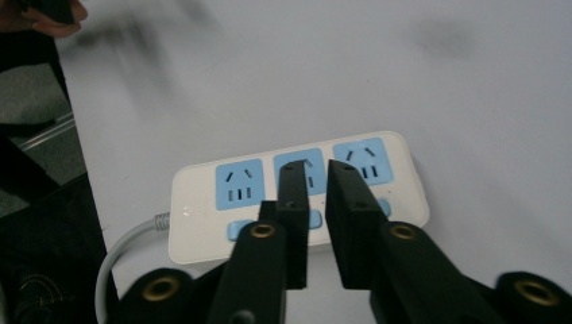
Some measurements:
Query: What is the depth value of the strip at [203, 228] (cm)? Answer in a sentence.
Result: The range from the camera to the strip at [203, 228] is 19.2 centimeters.
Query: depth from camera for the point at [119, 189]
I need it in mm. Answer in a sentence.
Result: Looking through the camera, the point at [119, 189] is about 252 millimeters away.
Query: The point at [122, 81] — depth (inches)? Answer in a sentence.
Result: In camera coordinates, the point at [122, 81] has a depth of 12.4 inches.
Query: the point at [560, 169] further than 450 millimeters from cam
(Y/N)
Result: N
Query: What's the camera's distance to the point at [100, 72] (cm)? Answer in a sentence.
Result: The point at [100, 72] lies at roughly 32.9 centimeters from the camera.
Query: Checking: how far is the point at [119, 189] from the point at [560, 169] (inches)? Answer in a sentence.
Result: The point at [119, 189] and the point at [560, 169] sit about 13.2 inches from each other.
